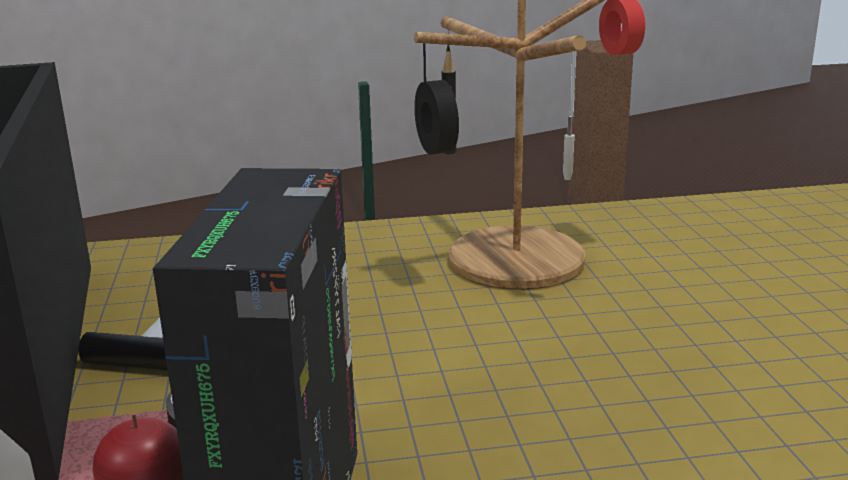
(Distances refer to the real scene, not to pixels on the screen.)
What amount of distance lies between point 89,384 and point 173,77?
2.77m

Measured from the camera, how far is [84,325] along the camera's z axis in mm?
842

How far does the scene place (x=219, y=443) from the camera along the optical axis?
467mm

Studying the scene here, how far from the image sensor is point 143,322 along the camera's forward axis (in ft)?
2.77

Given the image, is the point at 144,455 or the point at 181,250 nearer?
the point at 181,250

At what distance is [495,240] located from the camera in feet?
3.20

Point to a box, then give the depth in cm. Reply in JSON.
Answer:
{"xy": [262, 331], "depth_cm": 43.9}

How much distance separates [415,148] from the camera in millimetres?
3960

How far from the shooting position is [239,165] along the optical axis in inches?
140.87

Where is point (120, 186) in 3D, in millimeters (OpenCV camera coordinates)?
(-1135, -200, 3371)

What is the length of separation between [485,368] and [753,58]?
4551 millimetres

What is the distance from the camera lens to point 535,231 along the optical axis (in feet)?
3.27

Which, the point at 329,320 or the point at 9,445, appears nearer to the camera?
the point at 9,445

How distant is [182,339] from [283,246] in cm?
6.7

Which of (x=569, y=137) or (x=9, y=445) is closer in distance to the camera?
(x=9, y=445)

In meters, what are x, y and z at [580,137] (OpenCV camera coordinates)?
(0.532, -0.348, 3.062)

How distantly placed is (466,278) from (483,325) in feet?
0.32

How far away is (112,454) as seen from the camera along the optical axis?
0.57 m
